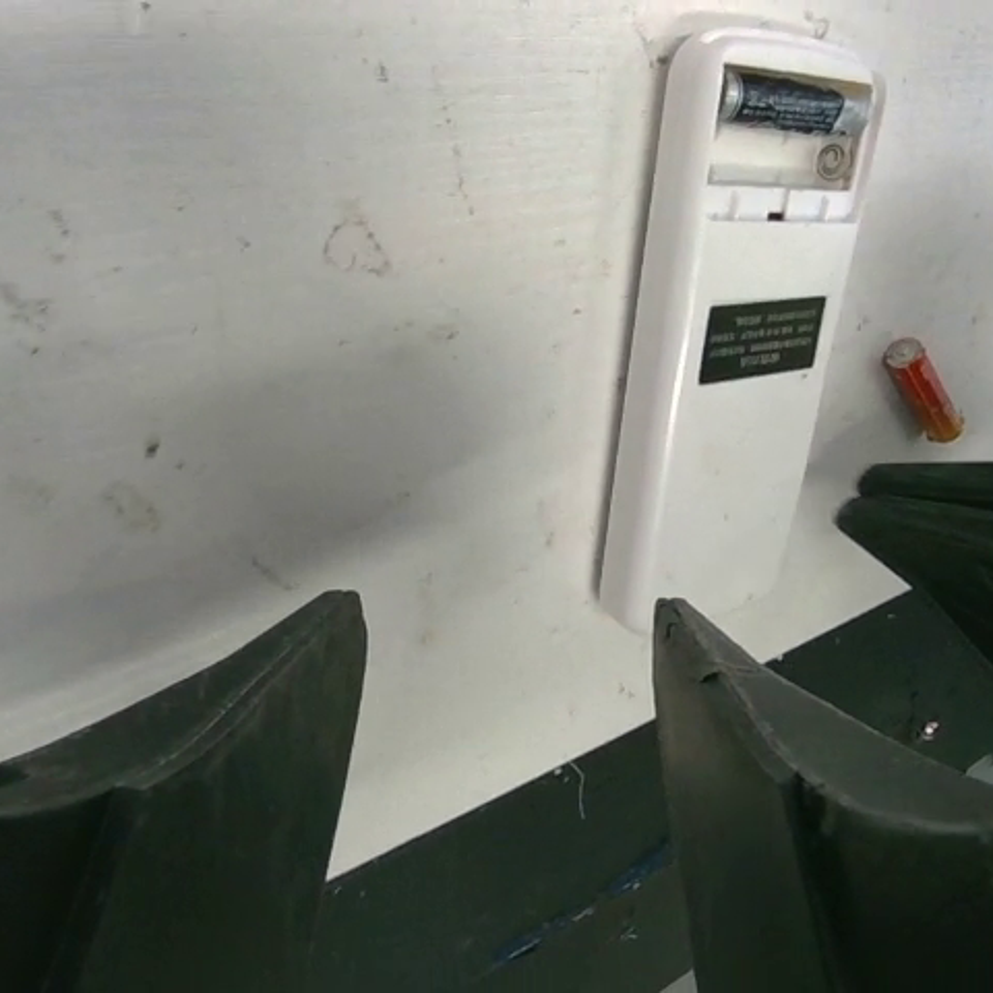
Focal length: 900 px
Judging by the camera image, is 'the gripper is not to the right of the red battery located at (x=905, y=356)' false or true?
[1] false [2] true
2
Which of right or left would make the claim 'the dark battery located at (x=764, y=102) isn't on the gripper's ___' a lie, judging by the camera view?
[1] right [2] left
1
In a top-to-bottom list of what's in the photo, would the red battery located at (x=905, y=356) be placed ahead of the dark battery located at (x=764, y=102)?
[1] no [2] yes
1
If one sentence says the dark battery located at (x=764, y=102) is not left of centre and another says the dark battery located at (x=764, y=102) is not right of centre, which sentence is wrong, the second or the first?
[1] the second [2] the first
1
